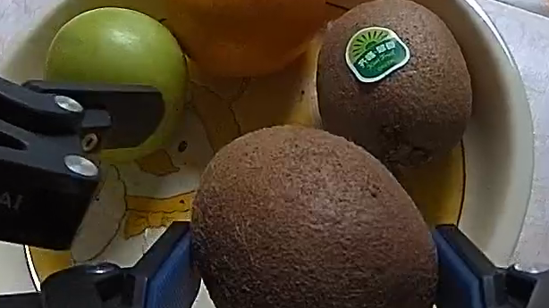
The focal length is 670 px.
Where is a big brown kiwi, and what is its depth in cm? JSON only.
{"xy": [316, 262], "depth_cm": 11.6}
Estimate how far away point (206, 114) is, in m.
0.249
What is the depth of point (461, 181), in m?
0.210
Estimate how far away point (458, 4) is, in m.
0.223
